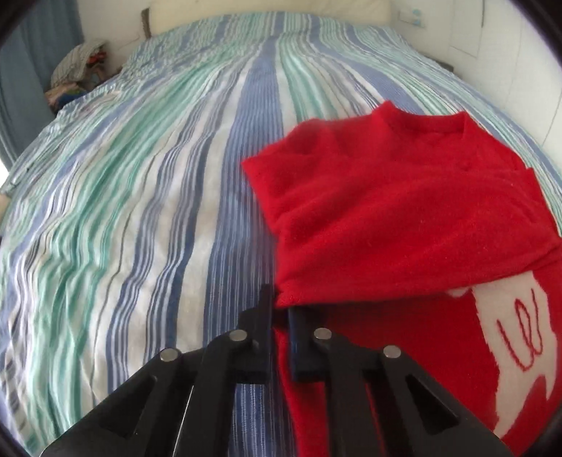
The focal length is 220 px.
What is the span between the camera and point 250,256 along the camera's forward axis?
0.130m

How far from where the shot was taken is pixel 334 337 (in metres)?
0.074

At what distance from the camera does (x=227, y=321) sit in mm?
107

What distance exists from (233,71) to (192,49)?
30.66 inches

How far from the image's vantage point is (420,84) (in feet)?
0.966

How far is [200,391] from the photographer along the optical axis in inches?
1.90

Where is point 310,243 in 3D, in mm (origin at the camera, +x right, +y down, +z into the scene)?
(15, 8, 116)

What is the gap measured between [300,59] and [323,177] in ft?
1.337

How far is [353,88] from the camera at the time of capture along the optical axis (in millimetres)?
263

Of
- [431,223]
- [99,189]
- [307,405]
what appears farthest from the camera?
[99,189]

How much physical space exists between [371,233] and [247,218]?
0.077 meters

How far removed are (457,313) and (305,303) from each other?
9.7cm

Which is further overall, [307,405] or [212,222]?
[212,222]

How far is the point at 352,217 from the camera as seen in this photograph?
0.120m

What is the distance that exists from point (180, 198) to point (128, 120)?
10.16 inches

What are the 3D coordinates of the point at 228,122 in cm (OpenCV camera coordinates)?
(-5.5, -11.3, 21.7)

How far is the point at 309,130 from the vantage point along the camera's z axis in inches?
7.30

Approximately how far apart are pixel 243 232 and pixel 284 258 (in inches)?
1.45

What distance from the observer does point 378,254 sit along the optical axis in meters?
0.108

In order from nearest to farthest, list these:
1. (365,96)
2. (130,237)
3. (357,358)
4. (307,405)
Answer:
(357,358) → (307,405) → (130,237) → (365,96)

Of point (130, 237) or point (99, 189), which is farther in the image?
point (99, 189)

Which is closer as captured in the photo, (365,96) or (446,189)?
(446,189)

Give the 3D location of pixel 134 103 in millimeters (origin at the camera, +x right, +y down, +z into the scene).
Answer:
(-289, -254, 328)
